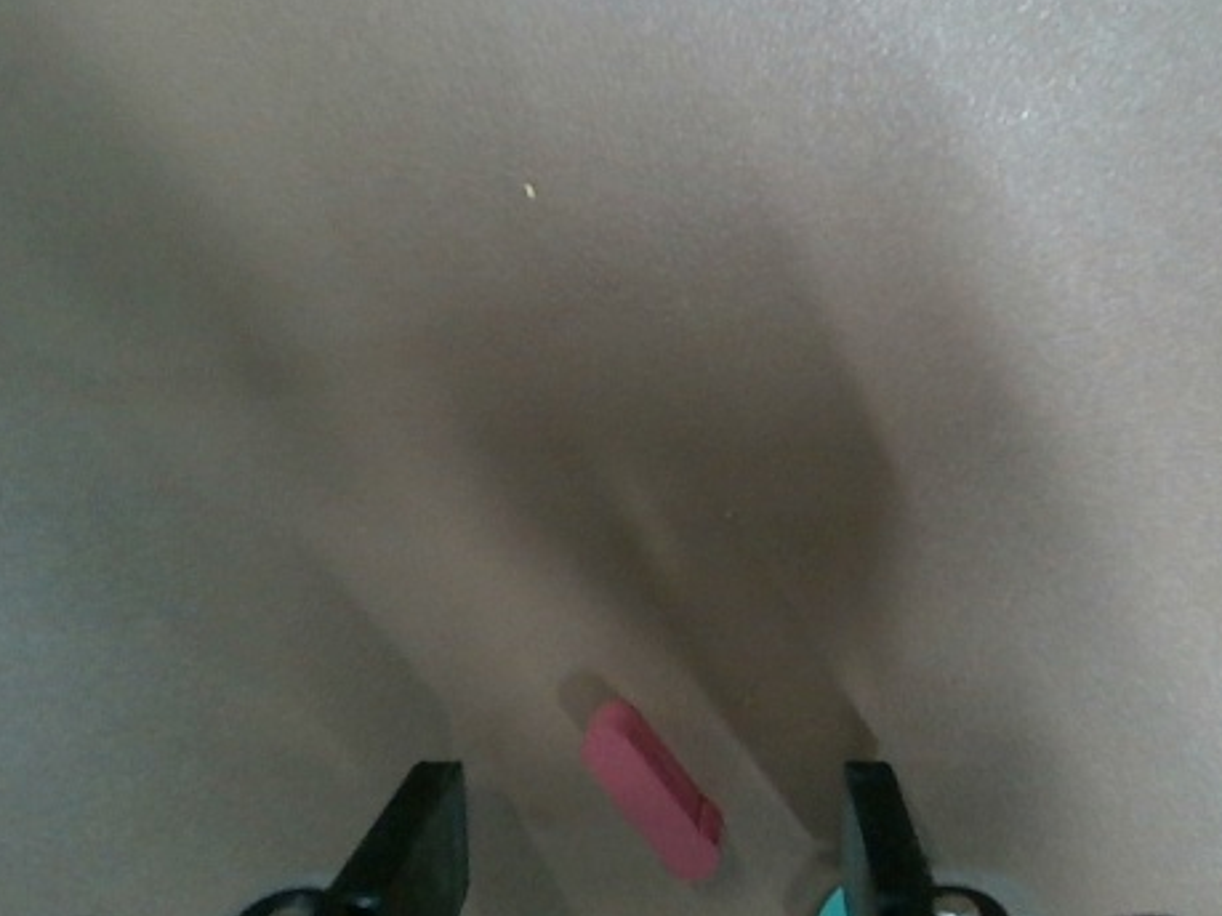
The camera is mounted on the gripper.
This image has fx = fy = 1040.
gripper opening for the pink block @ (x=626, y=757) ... 1.1 centimetres
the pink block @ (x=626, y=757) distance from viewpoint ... 14.9 centimetres
